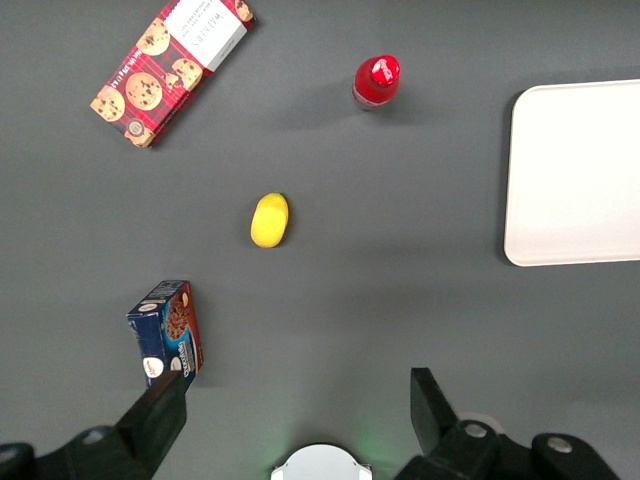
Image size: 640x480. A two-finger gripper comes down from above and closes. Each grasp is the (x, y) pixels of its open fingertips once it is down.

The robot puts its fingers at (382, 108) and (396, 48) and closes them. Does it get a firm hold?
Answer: Yes

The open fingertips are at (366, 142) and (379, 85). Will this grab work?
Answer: No

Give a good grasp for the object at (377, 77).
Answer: [[371, 107], [383, 45]]

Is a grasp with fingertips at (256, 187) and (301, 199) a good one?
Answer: No

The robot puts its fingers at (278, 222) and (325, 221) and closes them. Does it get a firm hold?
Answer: No

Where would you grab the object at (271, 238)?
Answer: [[249, 213], [293, 226]]

